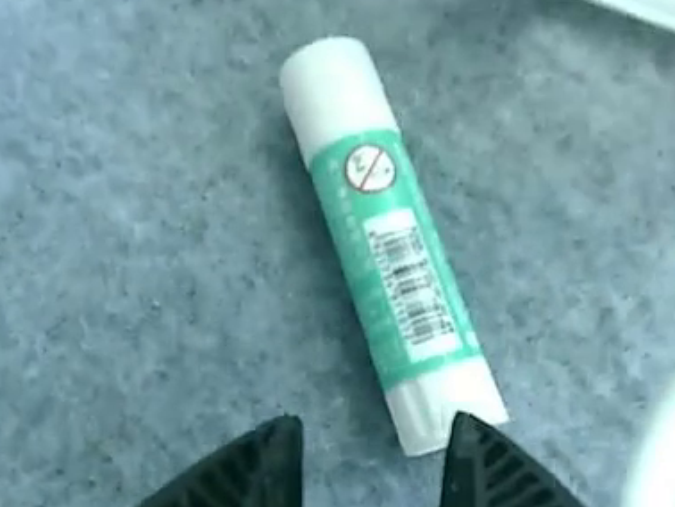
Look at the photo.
Q1. Find how much deeper the surface at (370, 263) is than the surface at (511, 484) in this image.
A1. 1.6 inches.

Q2. Which one is less deep in the scene, the surface at (86, 120) or the green-and-white glue stick at (386, 261)?
A2. The green-and-white glue stick at (386, 261).

Q3. Let me know the depth of the surface at (543, 45).
A3. 7.0 inches.

Q4. Depth estimate for the surface at (322, 231), please.
A4. 6.5 inches.

Q5. Please estimate how far the green-and-white glue stick at (386, 261) lies from the surface at (543, 45).
A5. 2.7 inches.

Q6. I'd like the distance from the camera to the surface at (211, 316).
A6. 6.3 inches.

Q7. What's the camera depth reading for the surface at (124, 366)?
A7. 6.2 inches.

